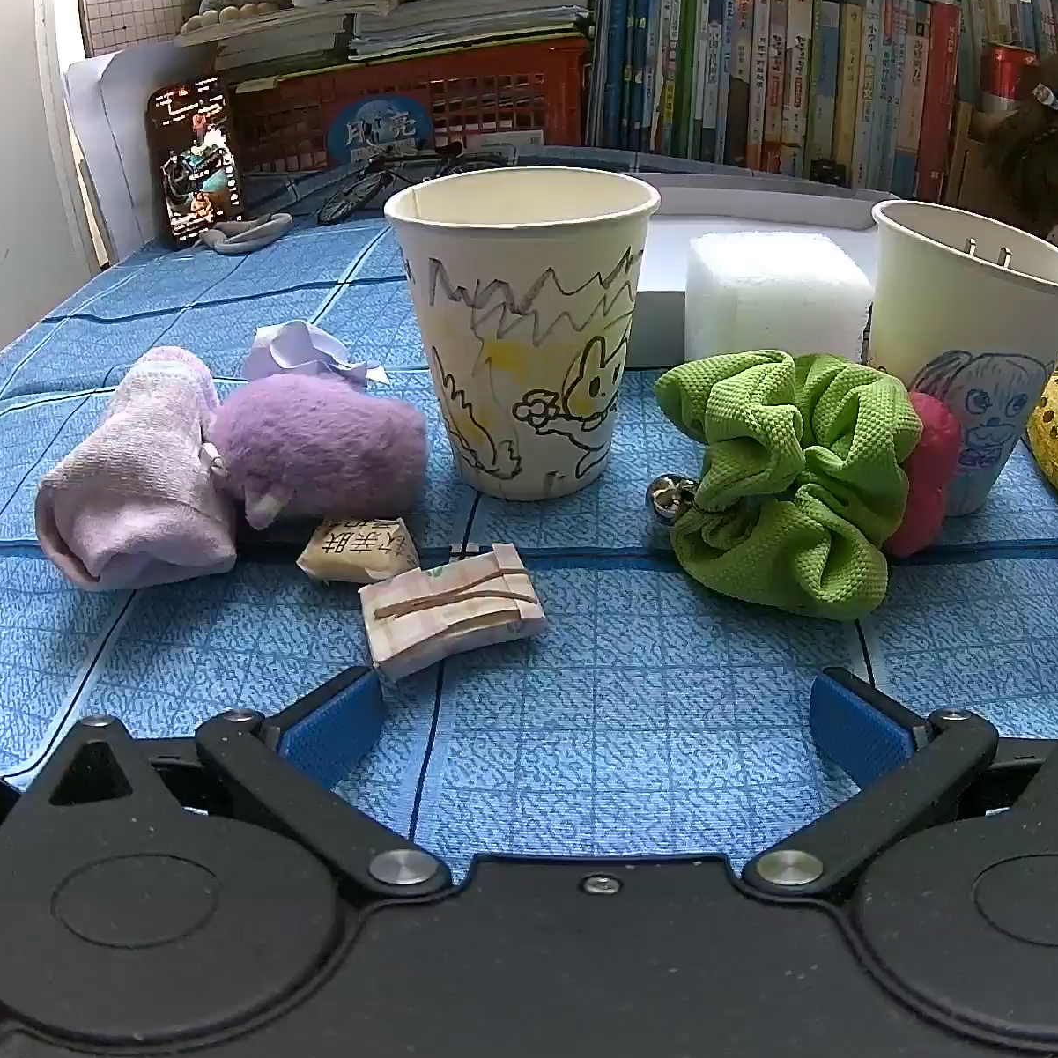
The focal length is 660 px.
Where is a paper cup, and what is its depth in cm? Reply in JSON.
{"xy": [518, 262], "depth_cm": 14.9}
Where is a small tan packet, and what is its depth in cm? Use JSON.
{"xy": [362, 552], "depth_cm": 16.9}
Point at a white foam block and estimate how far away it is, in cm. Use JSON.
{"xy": [792, 293], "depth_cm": 19.5}
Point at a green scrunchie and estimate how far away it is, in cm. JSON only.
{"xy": [802, 492], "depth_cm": 17.2}
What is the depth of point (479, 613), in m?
0.155
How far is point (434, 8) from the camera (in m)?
0.427
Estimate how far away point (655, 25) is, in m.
0.465
